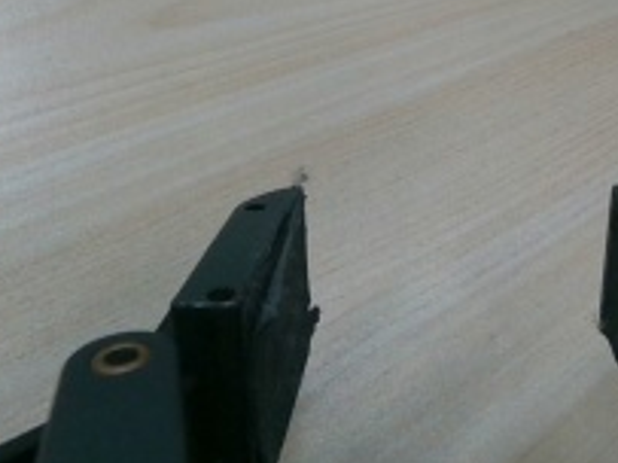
Query: Work out how far point (290, 22) is from the camera's viewpoint. Measure in centimeters. Just the number.
Result: 18.1
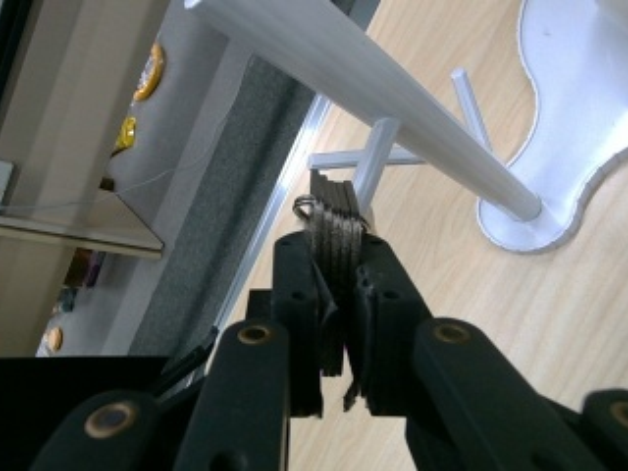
Query: Work out how far the dark woven strap at (336, 240) is from the camera's viewpoint. Measure in centimeters. Just the number.
Result: 9.9
